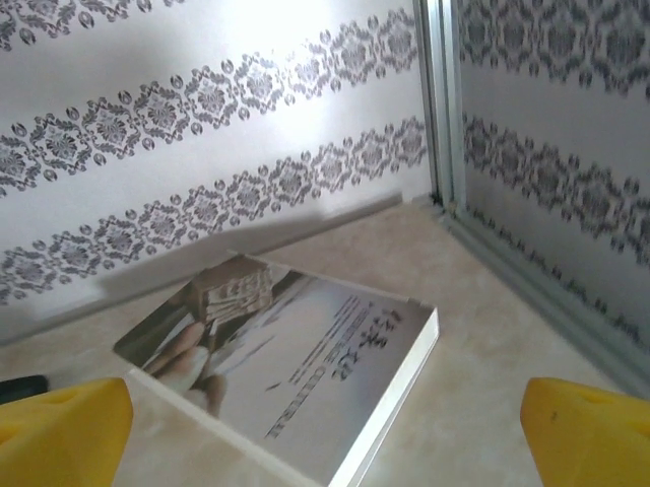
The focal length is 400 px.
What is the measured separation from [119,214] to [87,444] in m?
0.491

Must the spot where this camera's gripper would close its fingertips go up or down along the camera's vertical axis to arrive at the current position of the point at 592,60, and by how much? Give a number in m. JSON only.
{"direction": "up", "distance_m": 0.188}

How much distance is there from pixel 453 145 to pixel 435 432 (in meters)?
0.393

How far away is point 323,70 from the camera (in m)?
0.489

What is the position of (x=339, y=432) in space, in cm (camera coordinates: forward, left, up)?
(26.7, -1.0, -12.4)

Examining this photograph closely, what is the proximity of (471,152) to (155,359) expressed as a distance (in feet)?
1.516

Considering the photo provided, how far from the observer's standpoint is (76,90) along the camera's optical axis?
435 millimetres

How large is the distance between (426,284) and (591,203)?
173 millimetres

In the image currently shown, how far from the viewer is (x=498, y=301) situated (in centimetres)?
38.6

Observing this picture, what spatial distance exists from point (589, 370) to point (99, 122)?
1.788ft

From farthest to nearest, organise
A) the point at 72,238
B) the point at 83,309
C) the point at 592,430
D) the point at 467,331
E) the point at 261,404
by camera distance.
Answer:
the point at 83,309
the point at 72,238
the point at 467,331
the point at 261,404
the point at 592,430

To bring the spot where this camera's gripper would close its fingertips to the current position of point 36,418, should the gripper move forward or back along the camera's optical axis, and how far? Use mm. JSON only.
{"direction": "back", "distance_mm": 23}

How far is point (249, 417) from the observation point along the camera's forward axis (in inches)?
11.52

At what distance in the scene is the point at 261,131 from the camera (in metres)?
0.506

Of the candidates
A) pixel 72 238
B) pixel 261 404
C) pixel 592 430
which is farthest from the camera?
pixel 72 238

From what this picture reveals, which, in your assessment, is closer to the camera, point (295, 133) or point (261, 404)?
point (261, 404)

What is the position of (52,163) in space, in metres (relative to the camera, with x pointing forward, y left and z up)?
(0.463, 0.320, 0.099)

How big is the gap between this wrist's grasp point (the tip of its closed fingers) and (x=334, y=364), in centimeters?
22.8

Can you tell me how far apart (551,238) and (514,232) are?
68mm

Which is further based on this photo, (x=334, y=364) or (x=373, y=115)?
(x=373, y=115)

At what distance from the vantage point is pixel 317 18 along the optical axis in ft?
1.508

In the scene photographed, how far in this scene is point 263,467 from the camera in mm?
302

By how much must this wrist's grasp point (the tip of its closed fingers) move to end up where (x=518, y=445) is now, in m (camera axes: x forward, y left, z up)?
(0.183, -0.135, -0.103)

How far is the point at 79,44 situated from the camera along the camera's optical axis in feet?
1.365

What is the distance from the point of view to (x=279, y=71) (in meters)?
0.477

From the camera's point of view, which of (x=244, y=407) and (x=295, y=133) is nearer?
(x=244, y=407)

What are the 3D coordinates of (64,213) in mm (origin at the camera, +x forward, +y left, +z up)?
(493, 325, 43)
